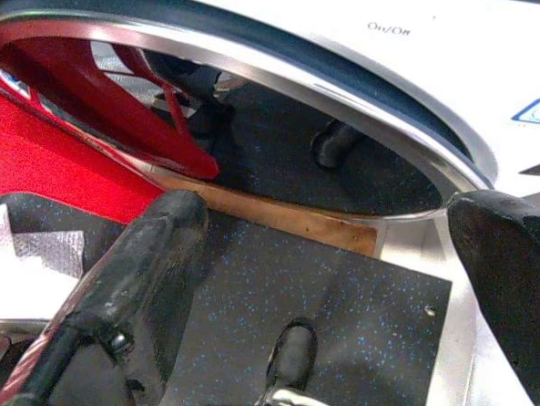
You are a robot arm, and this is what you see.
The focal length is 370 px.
- pixel (236, 235) observed depth (inches): 26.3
- pixel (374, 312) observed depth (inches): 25.0
- pixel (398, 314) observed depth (inches): 25.0
